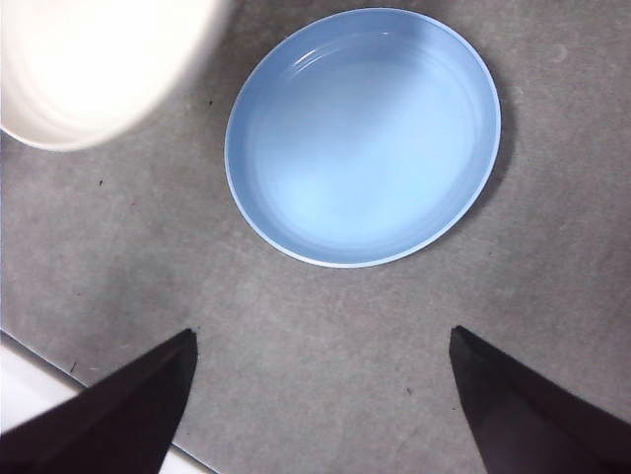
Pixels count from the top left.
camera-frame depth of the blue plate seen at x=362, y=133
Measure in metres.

0.341

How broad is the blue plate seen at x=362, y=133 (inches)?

7.9

